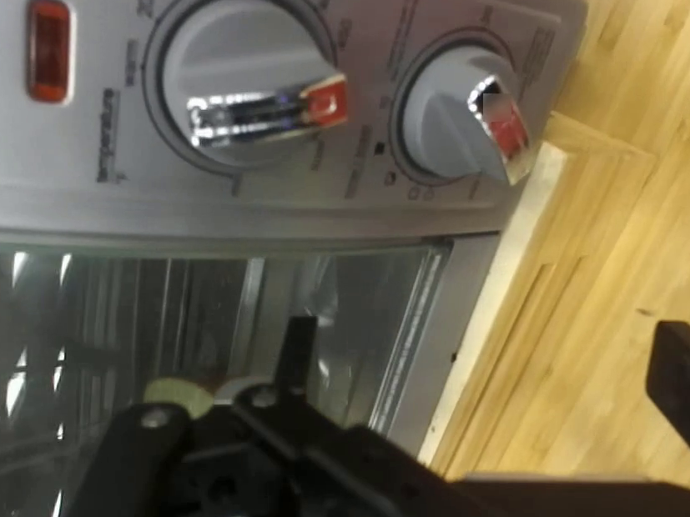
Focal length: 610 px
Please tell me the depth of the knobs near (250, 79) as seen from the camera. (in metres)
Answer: 0.113
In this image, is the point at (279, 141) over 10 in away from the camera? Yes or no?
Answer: No.
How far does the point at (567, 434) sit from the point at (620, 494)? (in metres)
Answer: 0.209
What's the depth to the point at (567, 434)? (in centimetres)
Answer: 28.4
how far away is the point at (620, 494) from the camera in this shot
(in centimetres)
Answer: 9.0
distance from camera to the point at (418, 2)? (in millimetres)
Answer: 129
